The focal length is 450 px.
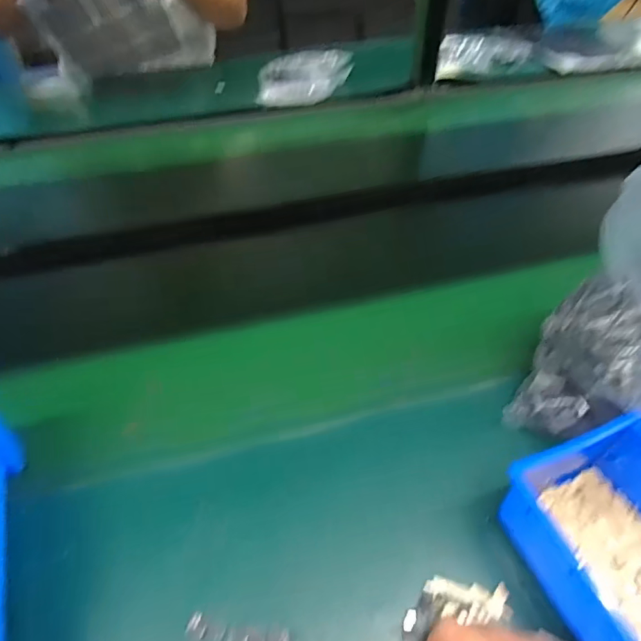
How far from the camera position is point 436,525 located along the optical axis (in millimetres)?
358

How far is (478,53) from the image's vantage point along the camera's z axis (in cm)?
102.1

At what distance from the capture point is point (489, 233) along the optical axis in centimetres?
65.2

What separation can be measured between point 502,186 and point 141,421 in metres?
0.539

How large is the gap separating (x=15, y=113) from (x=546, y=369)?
53.93 inches

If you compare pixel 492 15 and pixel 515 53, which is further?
pixel 492 15

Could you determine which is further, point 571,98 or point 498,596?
point 571,98

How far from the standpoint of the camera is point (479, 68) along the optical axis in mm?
1025

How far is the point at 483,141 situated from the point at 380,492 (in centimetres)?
112.4

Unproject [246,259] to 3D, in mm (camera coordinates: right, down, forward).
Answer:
(-151, -125, 917)

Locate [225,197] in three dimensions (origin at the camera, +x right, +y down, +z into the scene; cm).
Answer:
(-23.1, -29.8, 109.7)

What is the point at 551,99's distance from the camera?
3.561 ft

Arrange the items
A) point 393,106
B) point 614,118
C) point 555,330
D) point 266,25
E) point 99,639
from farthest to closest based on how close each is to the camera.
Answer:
point 266,25 → point 614,118 → point 393,106 → point 555,330 → point 99,639

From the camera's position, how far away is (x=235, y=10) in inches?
40.16

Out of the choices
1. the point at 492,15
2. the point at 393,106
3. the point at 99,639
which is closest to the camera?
the point at 99,639

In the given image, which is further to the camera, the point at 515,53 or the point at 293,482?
the point at 515,53

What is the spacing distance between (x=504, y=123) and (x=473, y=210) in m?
0.687

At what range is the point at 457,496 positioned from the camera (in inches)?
14.36

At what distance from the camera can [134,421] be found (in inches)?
16.05

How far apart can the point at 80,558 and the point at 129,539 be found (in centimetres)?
3.2

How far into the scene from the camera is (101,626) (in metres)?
0.295

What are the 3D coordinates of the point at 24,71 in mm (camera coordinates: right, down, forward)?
(-731, -616, 1115)

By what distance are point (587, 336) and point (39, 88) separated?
1.359m
